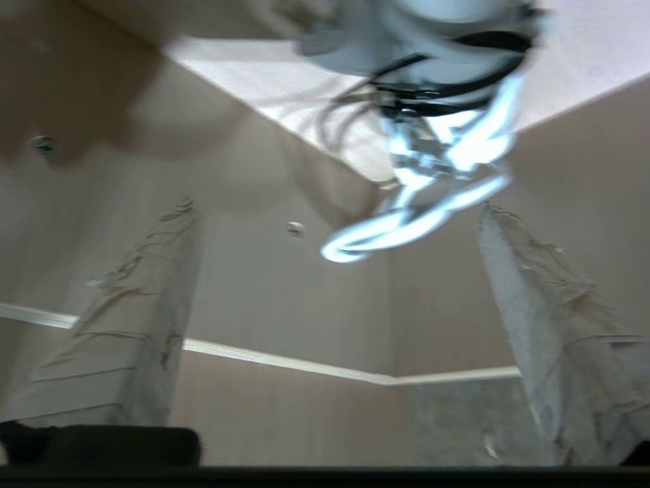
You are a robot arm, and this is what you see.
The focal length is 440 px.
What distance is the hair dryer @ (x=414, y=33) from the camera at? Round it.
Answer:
About 6 in.
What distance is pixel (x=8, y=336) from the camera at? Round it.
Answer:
About 5 in.
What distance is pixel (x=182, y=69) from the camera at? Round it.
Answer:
About 7 in.
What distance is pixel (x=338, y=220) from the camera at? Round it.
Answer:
About 9 in.
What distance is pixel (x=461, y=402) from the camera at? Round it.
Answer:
About 13 in.
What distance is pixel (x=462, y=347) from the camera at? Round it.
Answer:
About 9 in.
